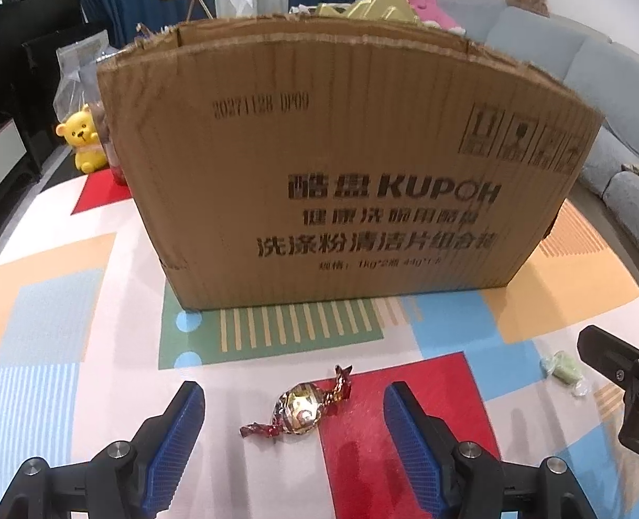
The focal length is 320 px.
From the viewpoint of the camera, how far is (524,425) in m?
0.146

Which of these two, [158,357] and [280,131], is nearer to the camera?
[280,131]

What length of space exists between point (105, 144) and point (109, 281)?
15.9 centimetres

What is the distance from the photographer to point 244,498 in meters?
0.119

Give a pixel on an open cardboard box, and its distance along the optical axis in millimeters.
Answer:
(340, 172), 129 millimeters

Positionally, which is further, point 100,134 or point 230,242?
point 100,134

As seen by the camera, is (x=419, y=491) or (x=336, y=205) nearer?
(x=419, y=491)

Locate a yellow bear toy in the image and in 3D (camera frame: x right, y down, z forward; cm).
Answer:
(83, 141), at (-28.0, -15.7, 29.7)

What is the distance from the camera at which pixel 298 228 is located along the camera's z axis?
0.148m

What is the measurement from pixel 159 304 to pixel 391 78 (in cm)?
18.7

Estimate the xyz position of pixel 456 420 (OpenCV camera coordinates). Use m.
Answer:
(0.078, 0.085, 0.151)

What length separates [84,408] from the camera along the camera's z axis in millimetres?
139

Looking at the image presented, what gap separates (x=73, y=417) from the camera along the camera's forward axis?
0.438ft

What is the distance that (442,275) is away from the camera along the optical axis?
7.54 inches

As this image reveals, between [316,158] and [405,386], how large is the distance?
92 mm

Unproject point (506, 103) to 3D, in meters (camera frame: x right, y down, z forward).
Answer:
(0.080, -0.069, 0.109)

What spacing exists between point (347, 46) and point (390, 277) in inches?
5.07

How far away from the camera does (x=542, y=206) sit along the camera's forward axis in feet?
0.503

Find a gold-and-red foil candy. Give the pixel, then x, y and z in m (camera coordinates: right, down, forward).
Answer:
(301, 411), at (-0.008, 0.070, 0.138)

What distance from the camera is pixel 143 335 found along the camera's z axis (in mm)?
178
